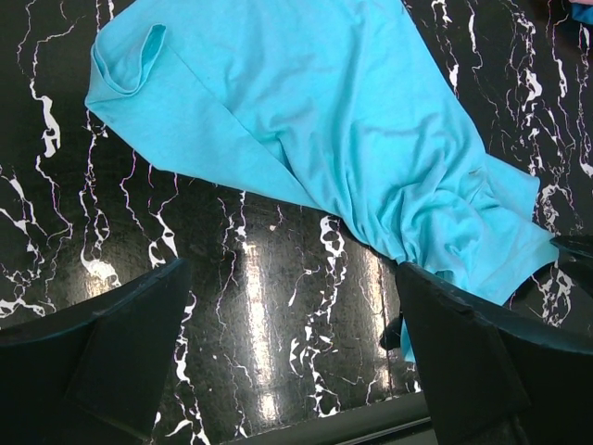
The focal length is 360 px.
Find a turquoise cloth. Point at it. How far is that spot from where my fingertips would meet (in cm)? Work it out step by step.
Where the fingertips would meet: at (293, 273), depth ≈ 14.9 cm
Turquoise cloth: at (318, 104), depth ≈ 36.9 cm
Ahead = object depth − fingertip depth = 36.9 − 14.9 = 22.0 cm
Right of the fingertips ≈ 2.3 cm
Down from the fingertips ≈ -14.4 cm
Distance = √(ahead² + right² + down²) = √(22.0² + 2.3² + (-14.4)²) = 26.4 cm
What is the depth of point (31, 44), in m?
0.304
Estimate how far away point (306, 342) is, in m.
0.361
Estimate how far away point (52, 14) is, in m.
0.310
